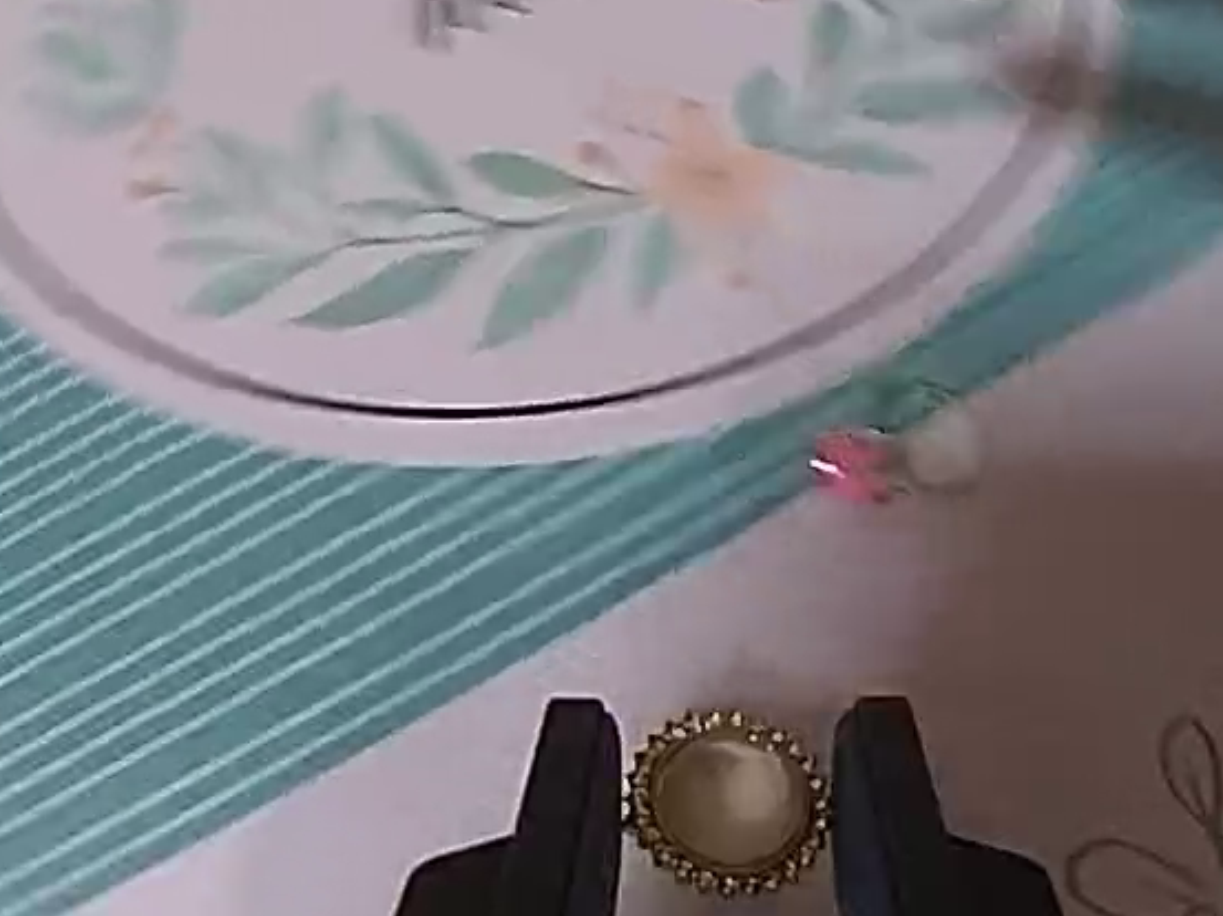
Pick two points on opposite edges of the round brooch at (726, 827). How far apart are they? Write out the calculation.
True size ≈ 2.0 cm
Opposite edges: (726, 711), (726, 897)
Size in the image = 897 − 711 = 186 px
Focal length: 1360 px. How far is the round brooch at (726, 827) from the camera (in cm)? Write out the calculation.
Distance = focal length × true size ÷ size in the image = 1360 × 2.0 ÷ 186 = 14.6 cm
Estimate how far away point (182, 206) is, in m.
0.18
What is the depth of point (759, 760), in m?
0.14
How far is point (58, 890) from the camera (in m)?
0.14
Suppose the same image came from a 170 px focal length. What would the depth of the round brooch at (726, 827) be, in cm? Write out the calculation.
Distance = focal length × true size ÷ size in the image = 170 × 2.0 ÷ 186 = 1.8 cm
